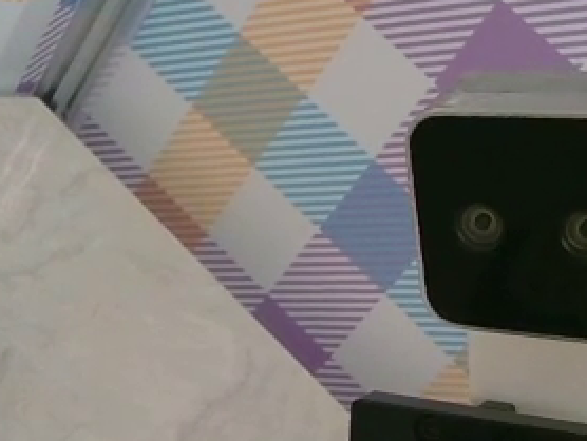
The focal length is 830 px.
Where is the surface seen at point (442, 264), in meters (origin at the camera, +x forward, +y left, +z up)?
(0.144, -0.026, -0.008)

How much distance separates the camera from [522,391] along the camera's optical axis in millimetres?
158

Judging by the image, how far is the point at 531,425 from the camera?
0.475ft

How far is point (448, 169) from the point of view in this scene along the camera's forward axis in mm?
137

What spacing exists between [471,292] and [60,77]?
0.784 meters

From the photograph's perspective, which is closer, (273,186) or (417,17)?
(417,17)

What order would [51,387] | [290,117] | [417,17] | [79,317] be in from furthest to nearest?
[290,117] → [417,17] → [79,317] → [51,387]

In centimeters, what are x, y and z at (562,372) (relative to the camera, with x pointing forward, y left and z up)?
(15.4, -5.2, -2.9)

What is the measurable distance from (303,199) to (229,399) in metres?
0.226

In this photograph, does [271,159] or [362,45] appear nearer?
[362,45]

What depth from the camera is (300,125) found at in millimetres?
789

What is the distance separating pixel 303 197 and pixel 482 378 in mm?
639

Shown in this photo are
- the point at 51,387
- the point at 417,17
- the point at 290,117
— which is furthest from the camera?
the point at 290,117

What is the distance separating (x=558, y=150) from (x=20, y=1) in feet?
2.384

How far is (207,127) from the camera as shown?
837mm

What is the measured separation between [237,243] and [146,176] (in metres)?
0.121

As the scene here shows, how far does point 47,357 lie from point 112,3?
0.387m

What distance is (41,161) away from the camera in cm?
75.9

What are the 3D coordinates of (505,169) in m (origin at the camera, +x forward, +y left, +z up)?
(0.133, -0.034, 0.008)

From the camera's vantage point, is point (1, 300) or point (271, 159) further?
point (271, 159)

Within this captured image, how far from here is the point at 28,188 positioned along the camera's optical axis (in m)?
0.715

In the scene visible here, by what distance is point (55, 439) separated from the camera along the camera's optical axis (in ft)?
1.728

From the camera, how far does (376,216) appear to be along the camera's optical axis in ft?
2.510
